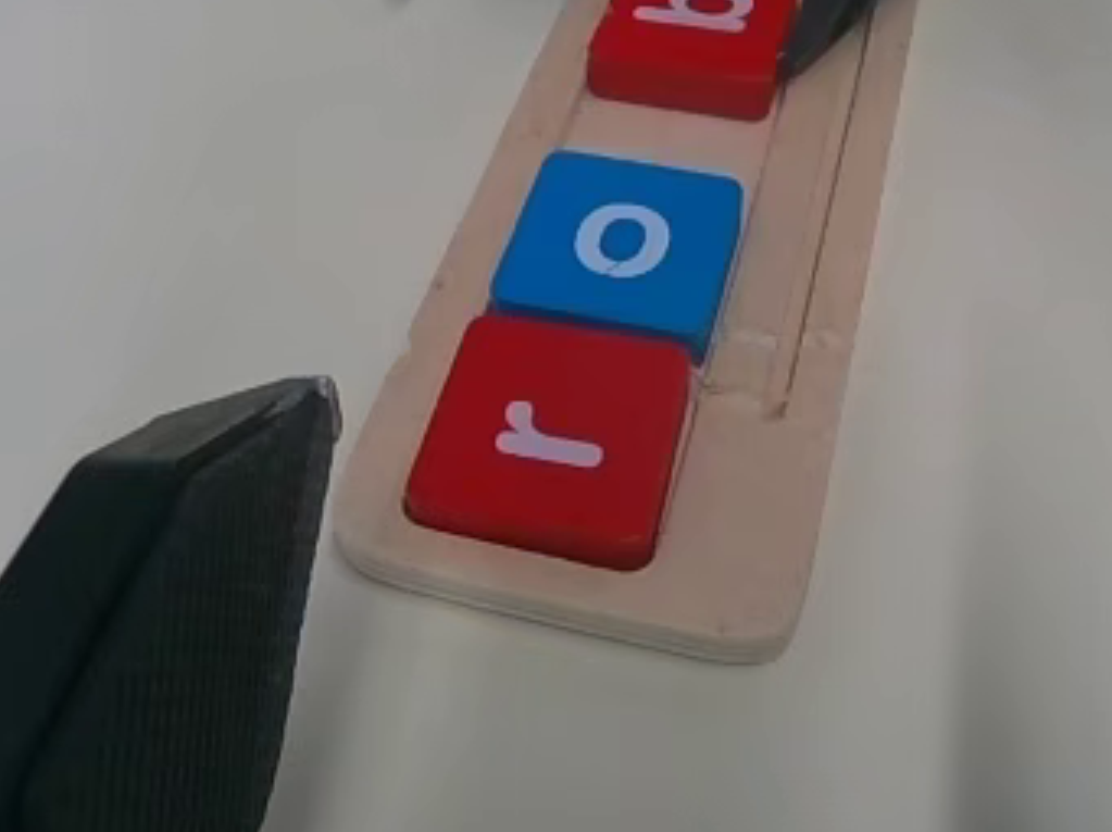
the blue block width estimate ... 3.1 centimeters
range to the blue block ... 18.3 centimeters
